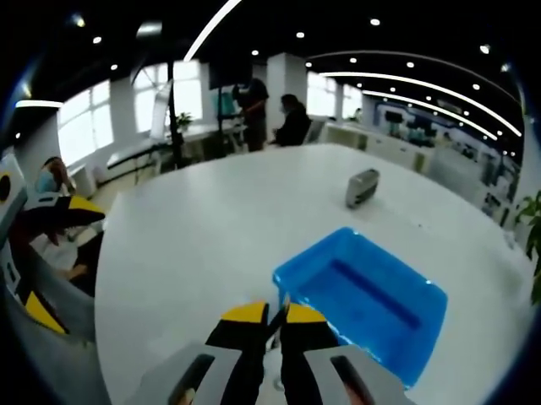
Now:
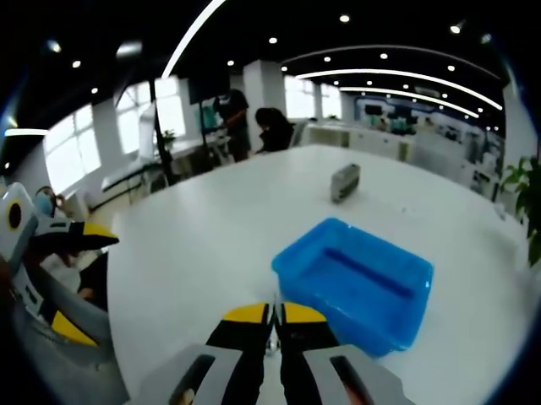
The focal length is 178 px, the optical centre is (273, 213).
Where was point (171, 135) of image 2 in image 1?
[187, 118]
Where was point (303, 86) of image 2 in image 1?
[325, 84]
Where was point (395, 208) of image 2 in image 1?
[410, 223]
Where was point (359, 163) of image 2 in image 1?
[379, 169]
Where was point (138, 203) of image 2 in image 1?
[143, 184]
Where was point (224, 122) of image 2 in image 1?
[242, 111]
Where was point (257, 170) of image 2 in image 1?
[271, 162]
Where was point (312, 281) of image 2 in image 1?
[316, 295]
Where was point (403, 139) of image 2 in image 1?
[421, 150]
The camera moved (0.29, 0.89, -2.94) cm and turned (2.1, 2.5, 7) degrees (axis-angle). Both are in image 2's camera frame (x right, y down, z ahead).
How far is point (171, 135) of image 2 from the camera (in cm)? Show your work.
In image 1: (187, 118)
Lens distortion: too large to triangulate
Depth by eye ≈ 235.0 cm
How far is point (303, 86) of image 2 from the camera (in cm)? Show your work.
In image 1: (325, 84)
Lens distortion: too large to triangulate
Depth by eye ≈ 432.7 cm
